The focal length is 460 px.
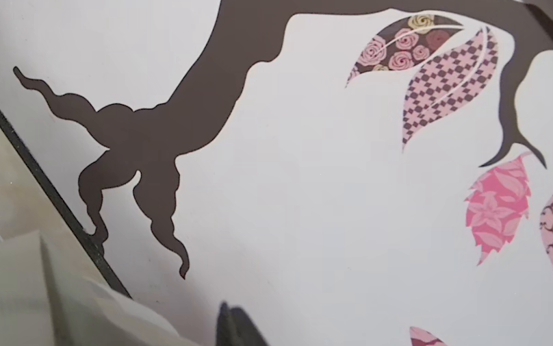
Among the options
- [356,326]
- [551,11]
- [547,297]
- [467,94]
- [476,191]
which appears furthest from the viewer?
[356,326]

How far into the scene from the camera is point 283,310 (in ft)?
1.563

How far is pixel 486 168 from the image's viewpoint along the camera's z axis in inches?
15.70

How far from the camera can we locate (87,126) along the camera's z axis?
42.0cm

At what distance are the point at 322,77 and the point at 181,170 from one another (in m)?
0.148

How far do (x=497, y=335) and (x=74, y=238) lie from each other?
1.145 ft

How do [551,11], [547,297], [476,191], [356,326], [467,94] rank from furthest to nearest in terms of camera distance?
[356,326] > [547,297] > [476,191] > [467,94] > [551,11]

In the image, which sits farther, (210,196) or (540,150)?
(210,196)

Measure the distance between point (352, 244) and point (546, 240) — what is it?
4.96 inches

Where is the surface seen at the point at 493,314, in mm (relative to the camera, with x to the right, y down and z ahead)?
(152, 93, 447)

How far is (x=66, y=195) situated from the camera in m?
0.447

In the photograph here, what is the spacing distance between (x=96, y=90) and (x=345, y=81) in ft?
0.709

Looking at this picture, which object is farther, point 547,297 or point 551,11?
point 547,297

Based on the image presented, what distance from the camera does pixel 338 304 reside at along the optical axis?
465mm

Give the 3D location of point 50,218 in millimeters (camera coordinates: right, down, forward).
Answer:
(-203, 42, 396)

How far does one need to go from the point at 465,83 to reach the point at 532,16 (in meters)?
0.054

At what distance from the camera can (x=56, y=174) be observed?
0.440 metres

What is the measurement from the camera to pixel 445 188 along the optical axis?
40.9 cm

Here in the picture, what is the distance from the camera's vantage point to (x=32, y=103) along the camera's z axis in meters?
0.413

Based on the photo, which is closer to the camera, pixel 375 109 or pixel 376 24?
pixel 376 24

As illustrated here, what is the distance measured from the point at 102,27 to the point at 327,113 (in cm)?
20.3

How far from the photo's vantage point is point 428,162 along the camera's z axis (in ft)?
1.317

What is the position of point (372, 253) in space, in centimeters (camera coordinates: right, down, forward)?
(7.0, 5.7, 44.0)
